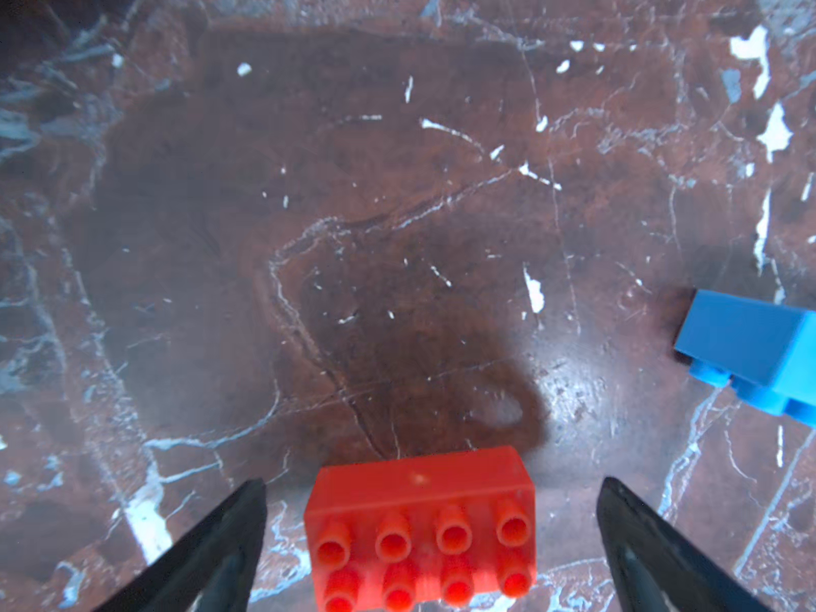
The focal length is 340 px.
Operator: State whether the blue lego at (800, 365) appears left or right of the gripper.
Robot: Right.
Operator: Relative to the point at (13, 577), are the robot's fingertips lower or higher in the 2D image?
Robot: Higher.
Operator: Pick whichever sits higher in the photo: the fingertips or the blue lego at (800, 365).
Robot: The blue lego at (800, 365).
